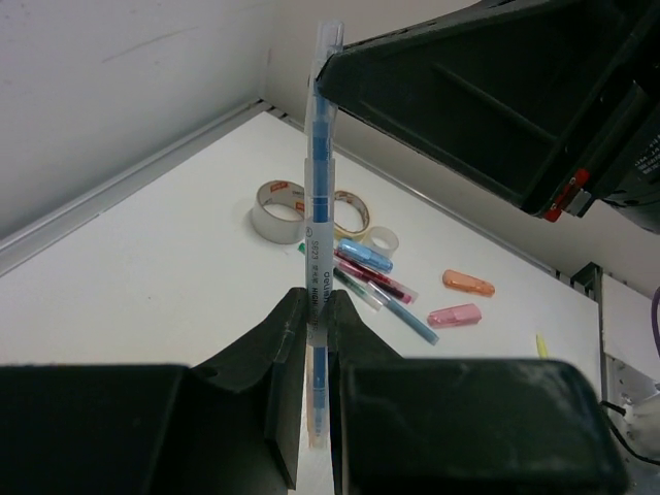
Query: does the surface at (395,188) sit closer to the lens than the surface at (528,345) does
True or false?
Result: false
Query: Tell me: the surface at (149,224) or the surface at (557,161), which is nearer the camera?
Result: the surface at (557,161)
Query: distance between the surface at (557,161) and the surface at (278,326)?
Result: 10.4 cm
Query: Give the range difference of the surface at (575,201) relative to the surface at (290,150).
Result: -57.0 cm
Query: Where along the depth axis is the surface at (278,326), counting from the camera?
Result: 10.4 cm
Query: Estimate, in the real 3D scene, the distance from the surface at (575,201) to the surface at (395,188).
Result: 60.0 cm
